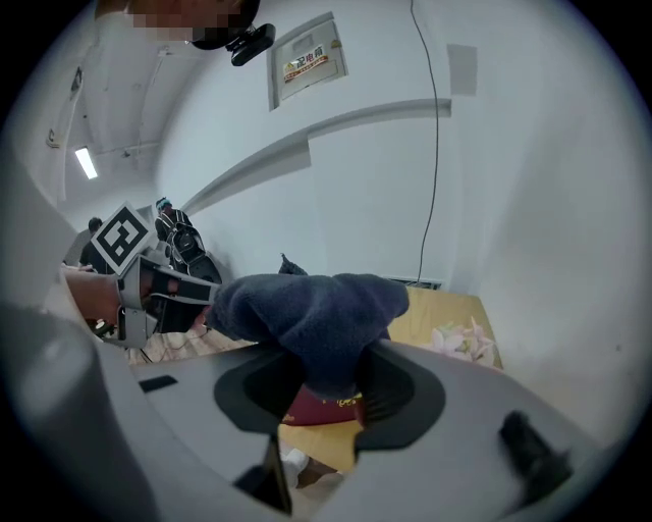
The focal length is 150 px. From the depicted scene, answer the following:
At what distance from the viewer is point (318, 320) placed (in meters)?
0.08

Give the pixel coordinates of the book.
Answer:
[321, 409]

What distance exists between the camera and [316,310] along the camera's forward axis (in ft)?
0.26

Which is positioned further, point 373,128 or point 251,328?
point 373,128

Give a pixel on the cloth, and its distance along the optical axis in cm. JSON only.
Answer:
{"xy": [315, 316], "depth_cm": 7.8}

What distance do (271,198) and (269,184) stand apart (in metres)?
0.10

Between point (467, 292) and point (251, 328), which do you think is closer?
point (251, 328)

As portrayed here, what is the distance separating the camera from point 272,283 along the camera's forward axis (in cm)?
9.1

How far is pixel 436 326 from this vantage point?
39.2cm

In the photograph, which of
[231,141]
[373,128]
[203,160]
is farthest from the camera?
[203,160]

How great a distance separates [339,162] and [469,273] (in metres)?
0.77

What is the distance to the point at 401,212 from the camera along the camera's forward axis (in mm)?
622

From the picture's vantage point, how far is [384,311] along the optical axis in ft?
0.29

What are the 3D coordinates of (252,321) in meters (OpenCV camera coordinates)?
(-0.048, 0.038, 0.086)

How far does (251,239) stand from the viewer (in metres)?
1.33

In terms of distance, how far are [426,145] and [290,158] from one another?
0.76 m

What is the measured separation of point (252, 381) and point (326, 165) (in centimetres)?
81.8

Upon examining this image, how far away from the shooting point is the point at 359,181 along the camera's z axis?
0.65 m

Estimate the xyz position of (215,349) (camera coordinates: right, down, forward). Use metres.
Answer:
(-1.135, 0.880, 1.208)
